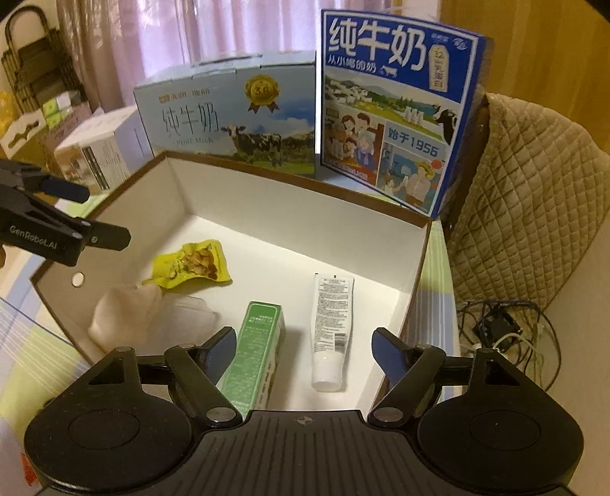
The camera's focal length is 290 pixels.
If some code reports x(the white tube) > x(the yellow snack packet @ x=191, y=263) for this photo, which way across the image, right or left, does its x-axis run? right
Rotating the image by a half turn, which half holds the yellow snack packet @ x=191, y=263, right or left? right
